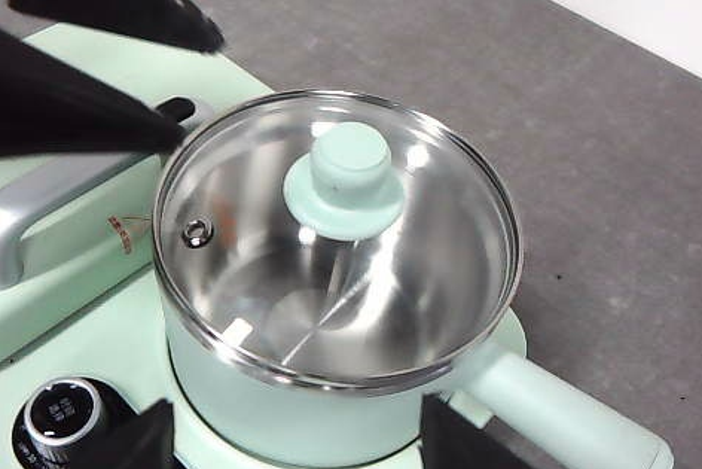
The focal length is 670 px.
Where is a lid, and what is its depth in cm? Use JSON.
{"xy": [394, 274], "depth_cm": 34.1}
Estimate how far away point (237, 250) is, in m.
0.343
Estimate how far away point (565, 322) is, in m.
0.439
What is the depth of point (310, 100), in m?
0.325
